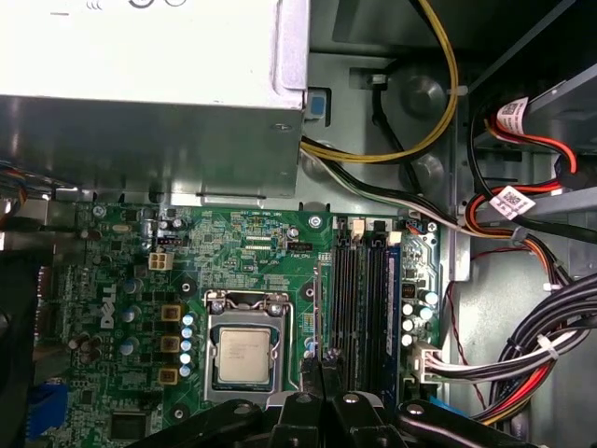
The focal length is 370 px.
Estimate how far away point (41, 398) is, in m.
0.201
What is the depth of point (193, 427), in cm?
9.2
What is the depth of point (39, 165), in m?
0.166
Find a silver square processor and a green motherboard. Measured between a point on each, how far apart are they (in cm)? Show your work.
Silver square processor: at (243, 358), depth: about 21.6 cm
Green motherboard: at (191, 308), depth: about 22.2 cm
Offset across the image: about 4.3 cm
Depth offset = 22.2 - 21.6 = 0.6 cm
Total distance = sqrt(offset across the image^2 + depth offset^2) = sqrt(4.3^2 + 0.6^2) = 4.3 cm
